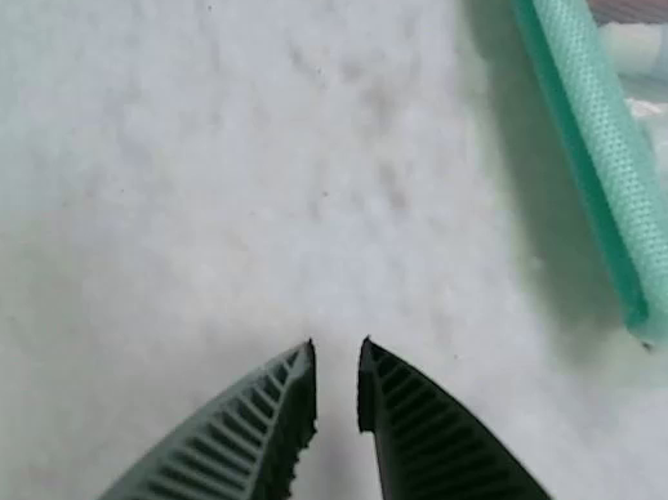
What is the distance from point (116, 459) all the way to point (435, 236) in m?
0.119

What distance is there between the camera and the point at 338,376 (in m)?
0.178

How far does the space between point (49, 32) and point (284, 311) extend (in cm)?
13.5

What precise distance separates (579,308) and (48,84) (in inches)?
7.70

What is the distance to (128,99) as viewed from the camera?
207 millimetres

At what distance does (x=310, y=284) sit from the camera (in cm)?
18.6

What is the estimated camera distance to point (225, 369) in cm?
18.1

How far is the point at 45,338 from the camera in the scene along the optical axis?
7.48 inches

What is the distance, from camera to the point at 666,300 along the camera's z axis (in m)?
0.141

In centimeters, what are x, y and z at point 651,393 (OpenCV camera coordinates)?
(9.2, 4.2, 16.7)

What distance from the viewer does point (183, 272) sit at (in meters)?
0.190

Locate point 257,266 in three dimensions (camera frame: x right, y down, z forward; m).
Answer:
(-0.025, 0.005, 0.189)

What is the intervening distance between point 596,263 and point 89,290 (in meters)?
0.162

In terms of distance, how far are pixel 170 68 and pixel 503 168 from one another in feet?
0.393

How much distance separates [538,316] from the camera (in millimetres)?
177

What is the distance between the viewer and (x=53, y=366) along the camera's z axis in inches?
7.38

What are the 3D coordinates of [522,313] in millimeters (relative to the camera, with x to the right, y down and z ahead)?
(58, 20, 178)

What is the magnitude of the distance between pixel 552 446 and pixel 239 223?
11.8cm
